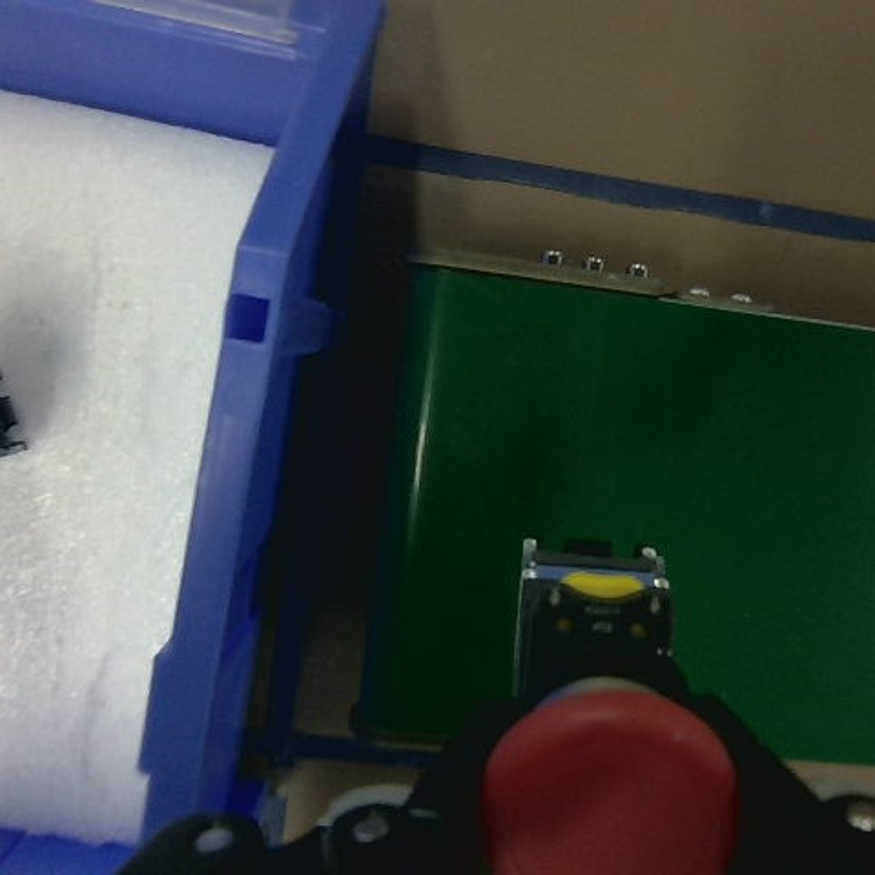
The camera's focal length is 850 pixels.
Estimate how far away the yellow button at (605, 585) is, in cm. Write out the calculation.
True size ≈ 1.6 cm
Endpoints: (562, 583), (642, 588)
Apparent size = sqrt((642 - 562)^2 + (588 - 583)^2) = 80 px
Depth = focal length * true size / apparent size = 850 * 1.6 / 80 = 17.0 cm
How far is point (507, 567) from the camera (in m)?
0.274
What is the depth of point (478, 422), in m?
0.268
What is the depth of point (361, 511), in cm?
33.5
